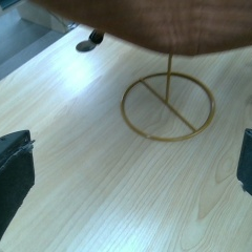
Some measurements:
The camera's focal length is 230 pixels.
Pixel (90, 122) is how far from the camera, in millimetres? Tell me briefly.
385 mm, roughly.

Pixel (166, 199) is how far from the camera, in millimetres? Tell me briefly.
297 mm, roughly.

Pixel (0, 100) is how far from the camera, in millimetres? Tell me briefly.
440 mm, roughly.

